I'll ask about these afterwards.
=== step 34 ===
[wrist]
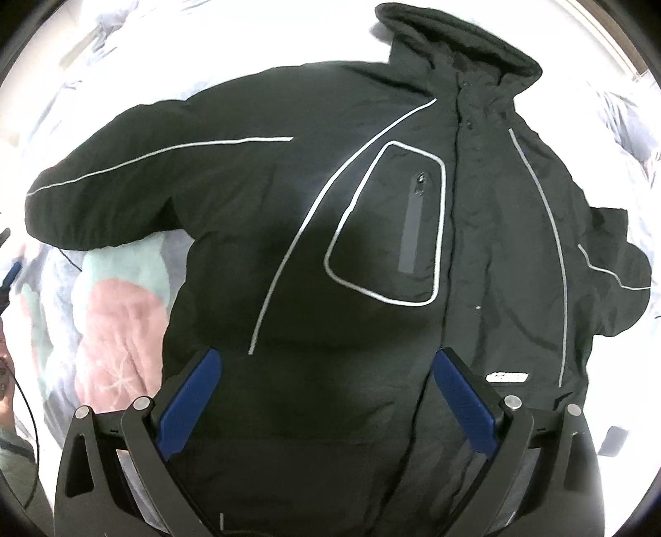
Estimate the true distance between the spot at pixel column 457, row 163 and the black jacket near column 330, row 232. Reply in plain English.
Straight line: 17.7 cm.

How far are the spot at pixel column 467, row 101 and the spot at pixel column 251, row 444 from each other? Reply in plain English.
That's roughly 49.3 cm.

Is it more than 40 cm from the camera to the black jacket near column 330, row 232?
No

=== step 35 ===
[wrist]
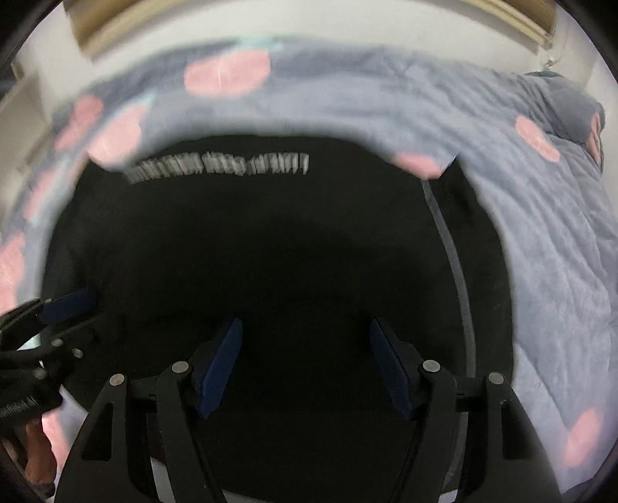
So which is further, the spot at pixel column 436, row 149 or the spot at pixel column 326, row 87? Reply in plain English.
Farther: the spot at pixel column 326, row 87

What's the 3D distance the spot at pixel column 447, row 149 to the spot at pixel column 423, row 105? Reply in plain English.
~11.5 cm

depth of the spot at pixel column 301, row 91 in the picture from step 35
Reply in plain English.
Approximately 34.8 cm.

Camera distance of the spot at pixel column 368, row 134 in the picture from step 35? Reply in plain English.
It's 28.7 cm away.

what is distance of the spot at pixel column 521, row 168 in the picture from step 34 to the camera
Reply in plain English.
I'd estimate 25.4 cm.

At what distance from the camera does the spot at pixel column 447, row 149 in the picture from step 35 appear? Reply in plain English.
Roughly 26.6 cm from the viewpoint.

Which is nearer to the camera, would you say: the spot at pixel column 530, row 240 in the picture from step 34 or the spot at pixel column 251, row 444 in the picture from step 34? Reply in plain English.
Closer: the spot at pixel column 251, row 444 in the picture from step 34

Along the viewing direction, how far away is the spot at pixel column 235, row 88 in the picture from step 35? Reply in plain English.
It's 36.4 cm away.

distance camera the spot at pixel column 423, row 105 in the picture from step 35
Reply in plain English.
The spot at pixel column 423, row 105 in the picture from step 35 sits about 30.7 cm away.

